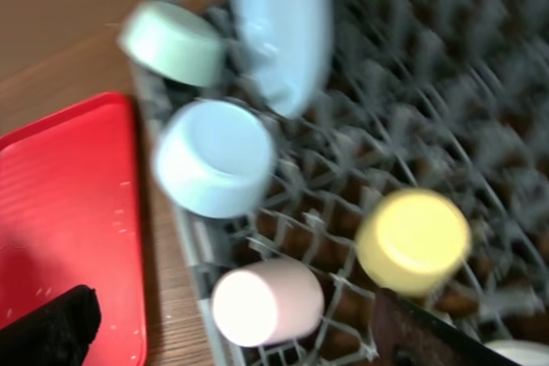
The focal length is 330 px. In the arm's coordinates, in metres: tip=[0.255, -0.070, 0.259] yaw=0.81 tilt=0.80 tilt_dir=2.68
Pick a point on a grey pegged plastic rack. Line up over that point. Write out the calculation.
Grey pegged plastic rack: pixel (432, 116)
Where the gripper would land: (301, 298)
Gap right in the image ≈ 0.137 m
Gap up in the image ≈ 0.176 m
Image right, in the arm's axes = (cos(yaw), sin(yaw)) = (cos(0.81), sin(0.81)) = (0.689, 0.724)
Image up, in the arm's axes = (-sin(yaw), cos(yaw)) = (-0.724, 0.689)
Move = gap right × image right + gap up × image up = 0.137 × (0.689, 0.724) + 0.176 × (-0.724, 0.689) = (-0.033, 0.220) m
Goal = tip + move = (0.255, -0.070) + (-0.033, 0.220) = (0.222, 0.150) m
Distance to move = √((-0.033)² + 0.220²) = 0.222 m
Lined up already (within 0.02 m)? 0.222 ≥ 0.02, so no
